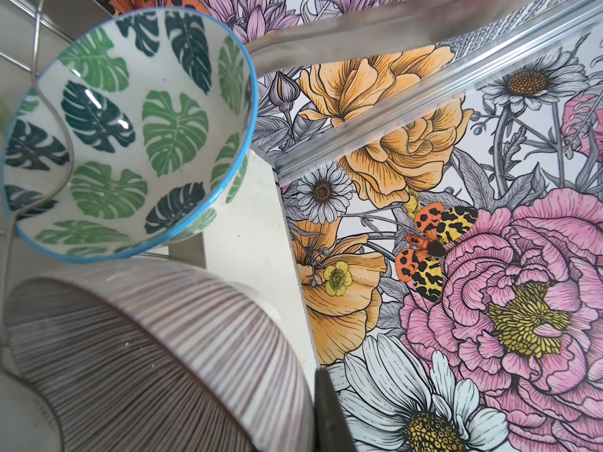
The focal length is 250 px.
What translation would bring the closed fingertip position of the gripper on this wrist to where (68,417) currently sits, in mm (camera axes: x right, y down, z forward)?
(-92, 16, 5)

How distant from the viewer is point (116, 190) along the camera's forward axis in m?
0.150

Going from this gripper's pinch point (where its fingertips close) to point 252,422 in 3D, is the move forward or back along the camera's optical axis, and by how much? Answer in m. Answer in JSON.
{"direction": "back", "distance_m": 0.034}

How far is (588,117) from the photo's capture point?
36.8 cm

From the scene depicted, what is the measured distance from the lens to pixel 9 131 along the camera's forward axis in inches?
4.86

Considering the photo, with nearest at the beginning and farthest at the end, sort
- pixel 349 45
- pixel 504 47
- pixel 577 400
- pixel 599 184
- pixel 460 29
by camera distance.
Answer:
pixel 460 29 < pixel 349 45 < pixel 577 400 < pixel 599 184 < pixel 504 47

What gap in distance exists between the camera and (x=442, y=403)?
0.380 meters

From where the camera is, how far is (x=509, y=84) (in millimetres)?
417

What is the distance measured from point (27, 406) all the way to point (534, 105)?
1.982 ft

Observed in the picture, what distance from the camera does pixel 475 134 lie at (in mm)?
426

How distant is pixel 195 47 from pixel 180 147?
0.171ft

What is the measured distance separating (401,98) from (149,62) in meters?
0.422

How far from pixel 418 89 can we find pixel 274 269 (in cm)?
37.7

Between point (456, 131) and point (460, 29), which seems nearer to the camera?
point (460, 29)

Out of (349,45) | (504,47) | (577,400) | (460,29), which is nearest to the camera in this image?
(460,29)

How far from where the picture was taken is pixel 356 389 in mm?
434

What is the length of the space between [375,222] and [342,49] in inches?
13.88

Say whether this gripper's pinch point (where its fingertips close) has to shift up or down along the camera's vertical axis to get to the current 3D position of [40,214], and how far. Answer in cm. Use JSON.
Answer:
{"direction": "up", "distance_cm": 6.0}

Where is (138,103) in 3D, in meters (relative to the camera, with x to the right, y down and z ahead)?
(-0.098, -0.069, 0.157)

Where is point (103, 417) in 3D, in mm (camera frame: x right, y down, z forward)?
(-82, 74, 101)

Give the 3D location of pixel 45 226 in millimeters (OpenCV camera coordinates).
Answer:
(-113, 0, 112)

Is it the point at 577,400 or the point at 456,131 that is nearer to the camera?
the point at 577,400

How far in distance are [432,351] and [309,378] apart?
20.8 centimetres

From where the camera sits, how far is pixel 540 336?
1.136ft

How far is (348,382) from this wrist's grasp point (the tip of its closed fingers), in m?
0.417

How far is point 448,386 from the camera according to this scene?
0.381 meters

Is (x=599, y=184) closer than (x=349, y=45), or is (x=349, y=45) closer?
(x=349, y=45)
